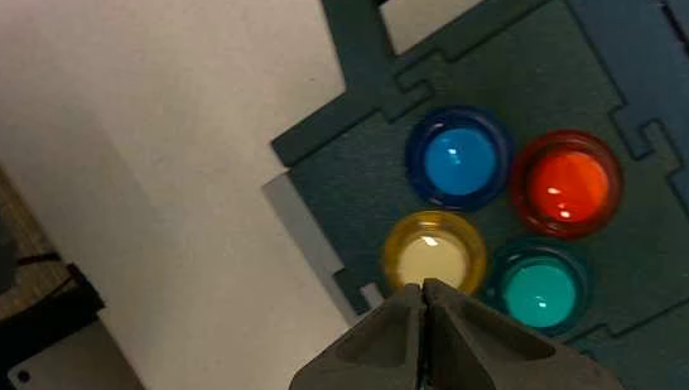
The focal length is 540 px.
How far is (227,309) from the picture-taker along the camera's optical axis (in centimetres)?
28.9

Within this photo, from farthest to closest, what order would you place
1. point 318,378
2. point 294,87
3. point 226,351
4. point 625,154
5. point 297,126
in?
1. point 226,351
2. point 294,87
3. point 297,126
4. point 625,154
5. point 318,378

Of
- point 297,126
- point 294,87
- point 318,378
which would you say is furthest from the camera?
point 294,87

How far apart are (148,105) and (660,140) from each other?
0.766 ft

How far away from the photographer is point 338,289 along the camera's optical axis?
7.07 inches

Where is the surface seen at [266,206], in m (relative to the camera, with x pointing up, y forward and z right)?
(-0.006, 0.275, -0.038)

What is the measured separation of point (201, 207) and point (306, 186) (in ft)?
0.405

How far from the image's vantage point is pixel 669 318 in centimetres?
15.7

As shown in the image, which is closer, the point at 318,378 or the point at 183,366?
the point at 318,378

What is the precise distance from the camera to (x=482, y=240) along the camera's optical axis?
0.167 metres

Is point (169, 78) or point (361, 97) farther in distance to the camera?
point (169, 78)

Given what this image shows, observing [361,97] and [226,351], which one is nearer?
[361,97]

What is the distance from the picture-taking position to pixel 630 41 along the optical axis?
149 millimetres

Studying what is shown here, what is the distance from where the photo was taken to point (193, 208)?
0.935 feet

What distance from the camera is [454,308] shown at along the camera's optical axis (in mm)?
112

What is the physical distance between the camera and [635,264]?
0.157 metres

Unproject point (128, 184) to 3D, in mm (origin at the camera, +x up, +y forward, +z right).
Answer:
(5, 291, -113)

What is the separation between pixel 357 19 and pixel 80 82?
18.5 cm

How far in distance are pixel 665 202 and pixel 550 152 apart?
3.9cm

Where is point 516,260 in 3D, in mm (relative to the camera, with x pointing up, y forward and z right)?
(-20, 160, 53)

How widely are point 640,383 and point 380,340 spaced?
0.377 feet

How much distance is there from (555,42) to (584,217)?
52mm

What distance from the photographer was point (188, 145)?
0.918 feet
